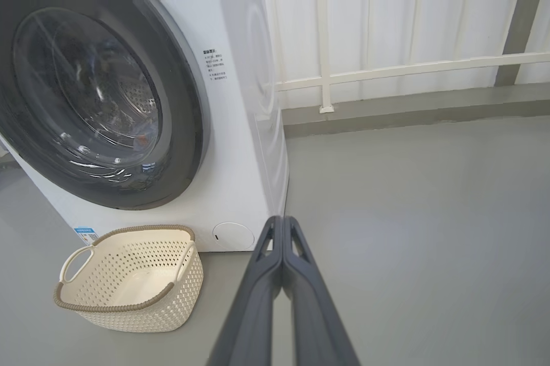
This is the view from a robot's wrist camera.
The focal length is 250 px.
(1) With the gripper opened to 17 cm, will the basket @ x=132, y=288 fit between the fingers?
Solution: No
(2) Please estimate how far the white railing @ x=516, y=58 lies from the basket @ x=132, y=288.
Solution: 169.0 cm
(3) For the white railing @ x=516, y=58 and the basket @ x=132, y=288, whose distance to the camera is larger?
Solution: The white railing
